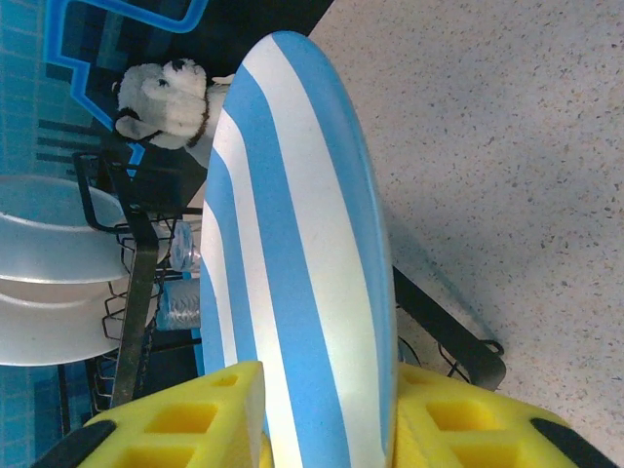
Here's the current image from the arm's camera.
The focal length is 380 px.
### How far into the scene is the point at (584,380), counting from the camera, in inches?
approx. 10.5 in

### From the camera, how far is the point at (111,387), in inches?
approx. 14.0 in

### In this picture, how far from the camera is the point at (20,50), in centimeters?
approx. 45.1 cm

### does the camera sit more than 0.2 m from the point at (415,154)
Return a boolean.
true

